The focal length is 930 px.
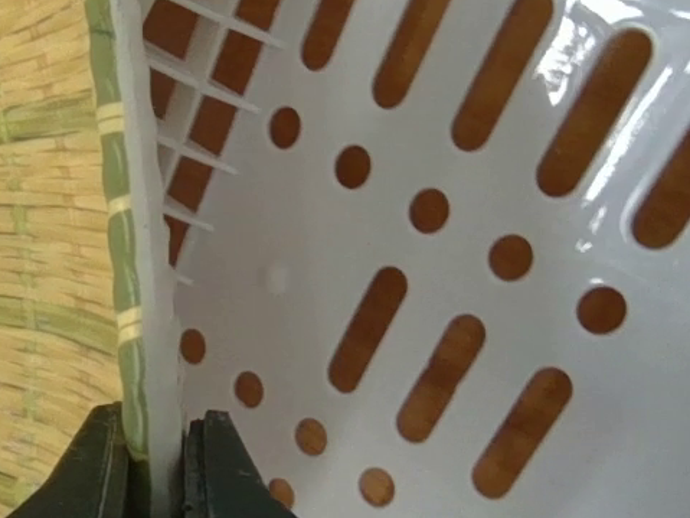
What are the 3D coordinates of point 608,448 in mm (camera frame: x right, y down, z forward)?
(53, 39, 204)

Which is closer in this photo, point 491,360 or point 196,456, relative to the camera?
point 196,456

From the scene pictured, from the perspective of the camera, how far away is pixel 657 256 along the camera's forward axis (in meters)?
0.195

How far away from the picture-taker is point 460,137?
21.1cm

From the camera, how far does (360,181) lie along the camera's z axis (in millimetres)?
223

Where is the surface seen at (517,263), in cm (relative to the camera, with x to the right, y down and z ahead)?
(3.5, 0.1, 20.8)

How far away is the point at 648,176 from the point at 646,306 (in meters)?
0.025

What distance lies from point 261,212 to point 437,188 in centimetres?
4.6

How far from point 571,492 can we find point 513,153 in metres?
0.073

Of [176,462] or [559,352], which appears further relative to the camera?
[559,352]

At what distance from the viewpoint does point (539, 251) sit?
0.206m

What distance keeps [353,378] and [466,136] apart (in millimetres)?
63

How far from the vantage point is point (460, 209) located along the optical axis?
213 millimetres

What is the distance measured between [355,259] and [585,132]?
5.8cm

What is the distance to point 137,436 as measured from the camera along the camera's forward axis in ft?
0.394

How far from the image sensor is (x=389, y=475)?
22.9 cm

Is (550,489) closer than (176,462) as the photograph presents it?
No

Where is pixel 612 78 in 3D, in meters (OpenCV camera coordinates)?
(0.050, -0.034, 0.195)

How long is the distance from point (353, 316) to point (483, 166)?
4.7 centimetres

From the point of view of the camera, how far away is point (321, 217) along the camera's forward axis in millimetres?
229

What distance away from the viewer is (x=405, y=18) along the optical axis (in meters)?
0.213
